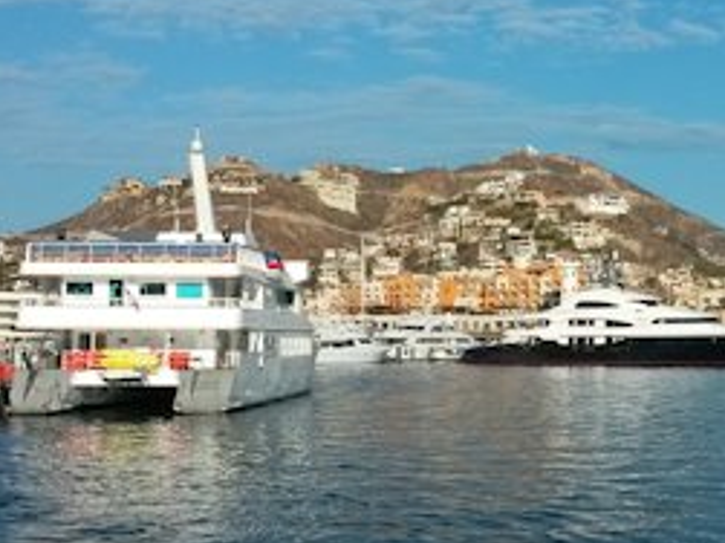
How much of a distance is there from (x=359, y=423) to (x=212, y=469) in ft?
65.9

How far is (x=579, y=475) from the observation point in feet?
116

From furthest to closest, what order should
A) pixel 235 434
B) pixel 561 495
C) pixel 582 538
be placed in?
pixel 235 434
pixel 561 495
pixel 582 538

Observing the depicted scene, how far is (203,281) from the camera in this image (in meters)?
56.1

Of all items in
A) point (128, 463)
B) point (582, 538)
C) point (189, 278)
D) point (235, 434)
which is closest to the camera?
point (582, 538)

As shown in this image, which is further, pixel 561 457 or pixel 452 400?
pixel 452 400

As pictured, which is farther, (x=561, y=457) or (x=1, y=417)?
(x=1, y=417)

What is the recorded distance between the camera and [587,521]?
26286mm

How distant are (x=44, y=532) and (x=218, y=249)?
32030mm

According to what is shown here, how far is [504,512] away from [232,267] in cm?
2982

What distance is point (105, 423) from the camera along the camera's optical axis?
5264 centimetres

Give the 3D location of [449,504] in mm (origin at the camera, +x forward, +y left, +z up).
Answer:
(28928, -1759, -4732)

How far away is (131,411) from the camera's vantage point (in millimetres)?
57736

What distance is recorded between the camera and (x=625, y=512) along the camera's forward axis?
27.6 meters

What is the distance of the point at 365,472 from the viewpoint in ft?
117

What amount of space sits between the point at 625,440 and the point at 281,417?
628 inches

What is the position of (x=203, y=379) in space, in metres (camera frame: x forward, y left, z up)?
(54.72, 5.87, -4.09)

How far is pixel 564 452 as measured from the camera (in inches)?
1679

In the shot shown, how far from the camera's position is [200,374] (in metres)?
54.6

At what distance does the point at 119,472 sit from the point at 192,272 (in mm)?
20909

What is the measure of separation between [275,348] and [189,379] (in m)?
13.3

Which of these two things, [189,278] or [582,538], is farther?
[189,278]

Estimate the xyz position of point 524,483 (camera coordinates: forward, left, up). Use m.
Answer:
(33.22, -3.78, -4.99)
